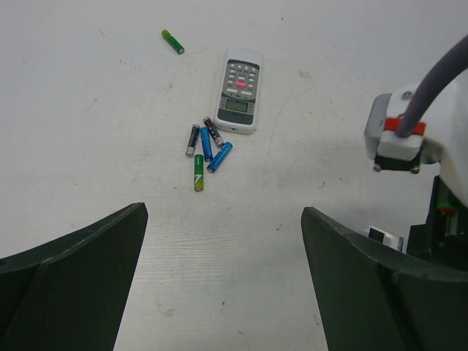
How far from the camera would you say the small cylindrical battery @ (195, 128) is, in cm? approx. 35.1 cm
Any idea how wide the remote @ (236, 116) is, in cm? approx. 5.0 cm
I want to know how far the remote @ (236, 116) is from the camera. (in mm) approx. 355 mm
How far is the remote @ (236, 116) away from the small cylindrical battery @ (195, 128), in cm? approx. 5.2 cm
